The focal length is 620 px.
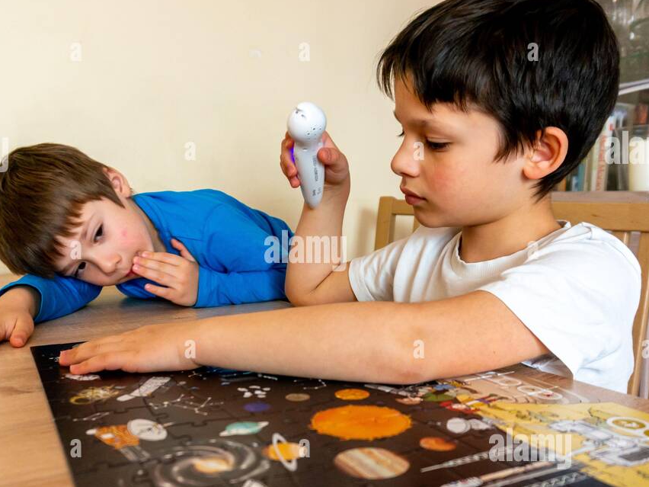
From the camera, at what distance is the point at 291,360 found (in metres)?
0.52

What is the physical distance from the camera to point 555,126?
733 millimetres

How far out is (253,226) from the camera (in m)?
1.15

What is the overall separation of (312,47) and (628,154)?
2.81 feet

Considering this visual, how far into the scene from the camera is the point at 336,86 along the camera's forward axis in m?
1.67

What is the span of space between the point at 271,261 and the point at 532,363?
60 cm

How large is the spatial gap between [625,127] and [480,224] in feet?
3.50

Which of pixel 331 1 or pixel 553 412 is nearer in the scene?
pixel 553 412

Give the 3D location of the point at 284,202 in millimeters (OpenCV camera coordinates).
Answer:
(-106, -106, 1634)

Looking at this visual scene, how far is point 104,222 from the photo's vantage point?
1019 millimetres

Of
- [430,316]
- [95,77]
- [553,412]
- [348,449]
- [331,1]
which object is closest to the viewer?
[348,449]

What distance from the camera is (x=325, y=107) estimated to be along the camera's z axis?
1.66m

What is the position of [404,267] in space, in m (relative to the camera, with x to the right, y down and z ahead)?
(0.12, 0.04, 0.93)

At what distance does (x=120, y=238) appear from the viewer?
3.35ft

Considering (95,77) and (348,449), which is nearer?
(348,449)

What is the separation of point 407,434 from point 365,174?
1.37m

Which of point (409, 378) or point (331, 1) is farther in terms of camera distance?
point (331, 1)

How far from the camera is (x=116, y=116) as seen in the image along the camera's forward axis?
1.41 m

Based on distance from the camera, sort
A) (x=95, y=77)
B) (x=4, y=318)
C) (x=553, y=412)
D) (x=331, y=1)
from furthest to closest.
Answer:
(x=331, y=1) → (x=95, y=77) → (x=4, y=318) → (x=553, y=412)

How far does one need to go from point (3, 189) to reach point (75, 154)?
0.13 metres

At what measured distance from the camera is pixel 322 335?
0.53 metres

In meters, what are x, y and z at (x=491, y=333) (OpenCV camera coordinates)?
(0.15, 0.08, 0.54)

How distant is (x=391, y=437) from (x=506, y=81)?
469mm
